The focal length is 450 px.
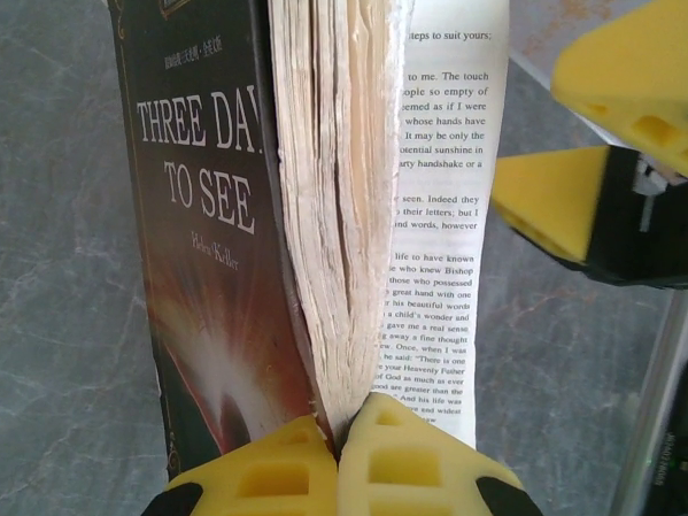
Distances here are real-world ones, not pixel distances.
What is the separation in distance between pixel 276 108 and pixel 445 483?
59mm

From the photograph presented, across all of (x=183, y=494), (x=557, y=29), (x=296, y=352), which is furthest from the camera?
(x=557, y=29)

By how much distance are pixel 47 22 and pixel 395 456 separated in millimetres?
348

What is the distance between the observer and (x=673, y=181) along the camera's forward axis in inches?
7.85

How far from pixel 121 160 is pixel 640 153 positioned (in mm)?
289

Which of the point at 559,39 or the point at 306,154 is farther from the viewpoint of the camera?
the point at 559,39

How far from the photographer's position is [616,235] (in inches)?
8.40

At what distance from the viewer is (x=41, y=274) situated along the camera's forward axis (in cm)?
25.1

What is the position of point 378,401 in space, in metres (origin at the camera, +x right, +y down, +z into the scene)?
(0.007, 0.028, 0.089)

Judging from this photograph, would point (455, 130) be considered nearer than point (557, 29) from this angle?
Yes

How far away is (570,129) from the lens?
0.424 metres

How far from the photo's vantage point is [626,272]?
0.210 m

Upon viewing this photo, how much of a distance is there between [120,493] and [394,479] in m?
0.230

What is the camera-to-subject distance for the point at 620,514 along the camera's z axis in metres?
0.340

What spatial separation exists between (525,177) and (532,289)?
0.171 metres

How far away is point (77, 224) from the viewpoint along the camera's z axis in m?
0.264

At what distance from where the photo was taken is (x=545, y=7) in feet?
1.446

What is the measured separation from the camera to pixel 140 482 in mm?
243

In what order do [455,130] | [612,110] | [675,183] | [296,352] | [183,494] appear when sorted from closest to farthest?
[183,494]
[296,352]
[612,110]
[455,130]
[675,183]

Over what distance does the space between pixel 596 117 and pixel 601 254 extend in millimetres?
112

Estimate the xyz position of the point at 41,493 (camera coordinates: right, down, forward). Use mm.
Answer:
(-157, 122, 227)

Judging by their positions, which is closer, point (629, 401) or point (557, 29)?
point (629, 401)

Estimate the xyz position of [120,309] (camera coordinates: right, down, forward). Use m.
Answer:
(-0.132, 0.030, 0.261)
